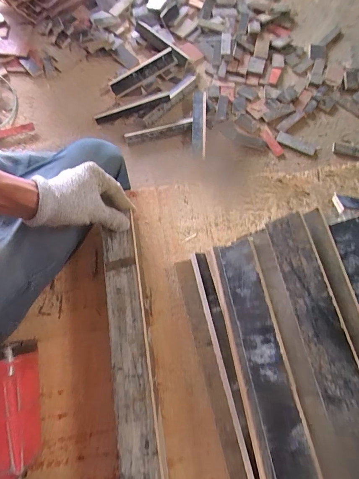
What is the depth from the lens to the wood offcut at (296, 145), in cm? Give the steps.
Edge pixels: (276, 135), (316, 153)
Actual size across the line of sight ≈ 19.9 cm
Size in pixels = √((316 − 276)² + (153 − 135)²) = 44 px
Focal length ≈ 270 px
Depth = focal length × actual size ÷ size in pixels = 270 × 19.9 ÷ 44 = 122.1 cm
